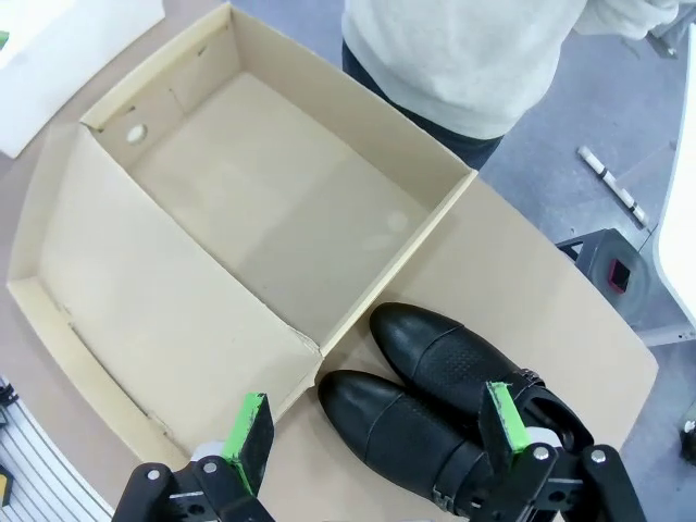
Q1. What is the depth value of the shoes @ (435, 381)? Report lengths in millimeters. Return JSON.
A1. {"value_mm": 339}

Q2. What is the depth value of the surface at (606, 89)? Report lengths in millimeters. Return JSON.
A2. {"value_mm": 1444}

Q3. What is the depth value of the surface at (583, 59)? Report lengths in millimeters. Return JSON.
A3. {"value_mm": 1479}

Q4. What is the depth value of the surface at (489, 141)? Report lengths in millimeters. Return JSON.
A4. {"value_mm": 565}

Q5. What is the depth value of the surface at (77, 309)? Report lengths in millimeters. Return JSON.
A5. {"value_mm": 369}

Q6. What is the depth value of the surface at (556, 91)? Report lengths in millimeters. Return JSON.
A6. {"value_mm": 1436}

